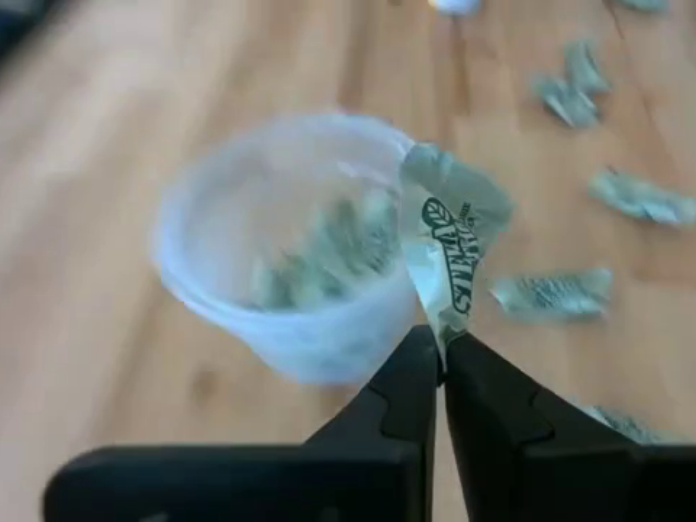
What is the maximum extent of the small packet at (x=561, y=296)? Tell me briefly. Somewhere around 0.054m.
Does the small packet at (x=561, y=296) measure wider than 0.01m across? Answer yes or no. yes
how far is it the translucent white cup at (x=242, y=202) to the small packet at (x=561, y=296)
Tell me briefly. roughly 0.157m
